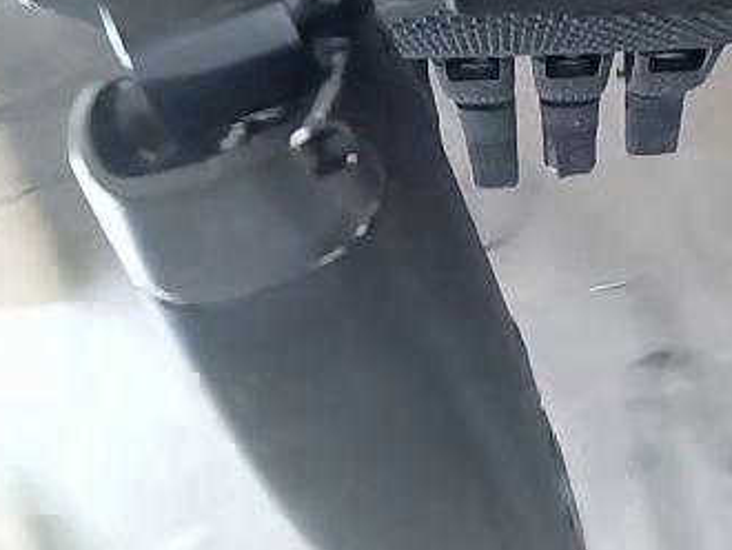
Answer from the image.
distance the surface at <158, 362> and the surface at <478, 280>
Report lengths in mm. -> 1488mm.
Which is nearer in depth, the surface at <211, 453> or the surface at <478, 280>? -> The surface at <478, 280>.
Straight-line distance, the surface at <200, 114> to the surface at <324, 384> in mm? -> 29mm.
